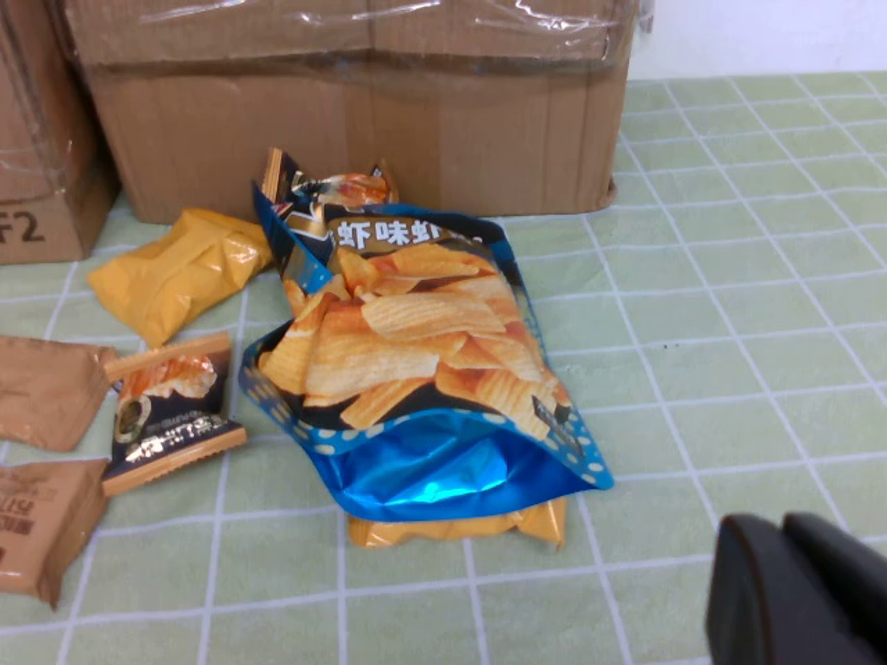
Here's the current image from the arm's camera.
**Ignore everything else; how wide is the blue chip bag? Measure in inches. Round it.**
5

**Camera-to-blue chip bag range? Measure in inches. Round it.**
11

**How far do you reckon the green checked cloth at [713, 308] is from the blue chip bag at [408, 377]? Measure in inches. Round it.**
8

